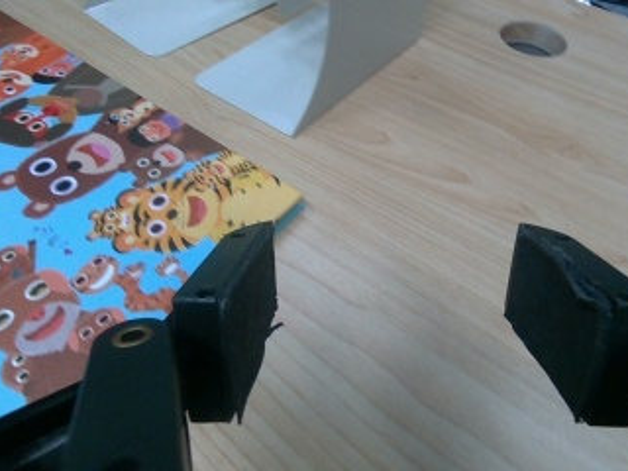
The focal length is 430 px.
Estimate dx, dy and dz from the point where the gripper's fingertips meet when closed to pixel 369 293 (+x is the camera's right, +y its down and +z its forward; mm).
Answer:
(6, 18, 71)

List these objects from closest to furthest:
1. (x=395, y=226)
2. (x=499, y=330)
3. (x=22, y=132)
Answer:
(x=499, y=330) → (x=395, y=226) → (x=22, y=132)

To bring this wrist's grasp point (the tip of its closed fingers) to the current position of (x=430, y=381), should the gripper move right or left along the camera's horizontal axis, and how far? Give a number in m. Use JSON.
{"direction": "right", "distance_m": 0.026}

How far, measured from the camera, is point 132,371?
2.47 inches

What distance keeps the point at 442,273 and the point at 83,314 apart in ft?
0.477

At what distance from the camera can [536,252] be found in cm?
8.5

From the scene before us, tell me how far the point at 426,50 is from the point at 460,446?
0.253 m

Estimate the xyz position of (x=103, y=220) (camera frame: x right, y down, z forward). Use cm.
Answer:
(-9.1, -0.6, 19.3)

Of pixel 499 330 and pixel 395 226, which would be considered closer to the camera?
pixel 499 330

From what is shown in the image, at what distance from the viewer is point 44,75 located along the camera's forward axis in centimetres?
25.6

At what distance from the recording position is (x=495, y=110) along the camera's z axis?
0.827 feet

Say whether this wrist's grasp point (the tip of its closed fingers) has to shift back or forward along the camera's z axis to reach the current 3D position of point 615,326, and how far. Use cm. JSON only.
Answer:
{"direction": "back", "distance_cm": 4.8}

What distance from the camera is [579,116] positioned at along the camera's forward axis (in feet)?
0.814

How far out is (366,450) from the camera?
14.6cm

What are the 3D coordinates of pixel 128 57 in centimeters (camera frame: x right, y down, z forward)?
(-11.9, -11.5, 28.5)

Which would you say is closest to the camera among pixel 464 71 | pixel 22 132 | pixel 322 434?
pixel 322 434

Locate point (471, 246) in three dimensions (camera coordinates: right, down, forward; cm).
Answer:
(7.4, 0.5, 19.5)

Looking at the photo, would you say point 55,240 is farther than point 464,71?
No

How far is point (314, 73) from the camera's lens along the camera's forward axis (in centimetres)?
27.3

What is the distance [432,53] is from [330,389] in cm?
23.7

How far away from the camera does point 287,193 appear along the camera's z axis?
0.660 feet

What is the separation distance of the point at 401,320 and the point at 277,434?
0.064 metres

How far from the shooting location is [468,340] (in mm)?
168

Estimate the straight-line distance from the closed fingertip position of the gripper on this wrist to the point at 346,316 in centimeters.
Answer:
7.1

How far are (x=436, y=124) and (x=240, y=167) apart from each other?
4.60 inches

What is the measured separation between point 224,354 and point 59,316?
4.83 inches
